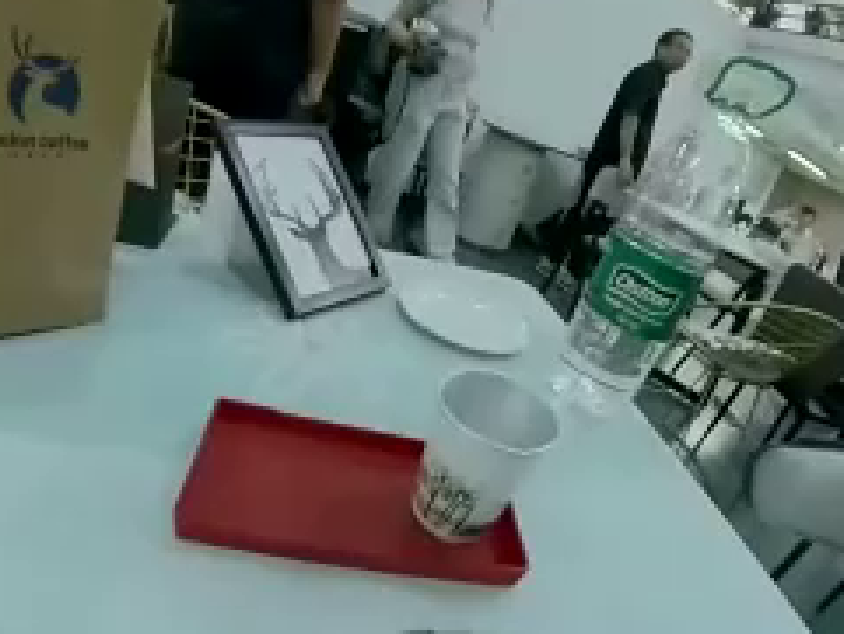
- longest side of the cup located at (485, 453): 99 millimetres.
- the cup located at (485, 453) physical width: 57 millimetres.
